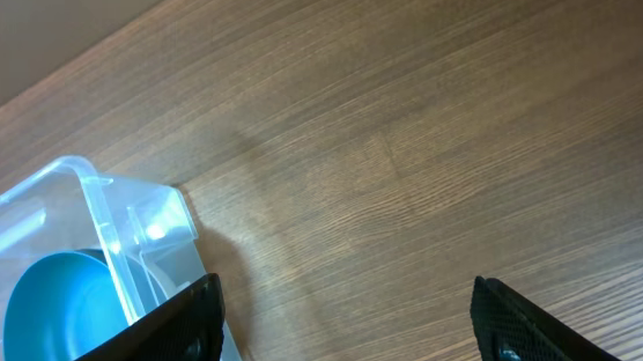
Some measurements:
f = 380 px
1. Fingertips to the container at (x=76, y=208), what's the distance?
a) 87.0 centimeters b) 40.8 centimeters
b) 40.8 centimeters
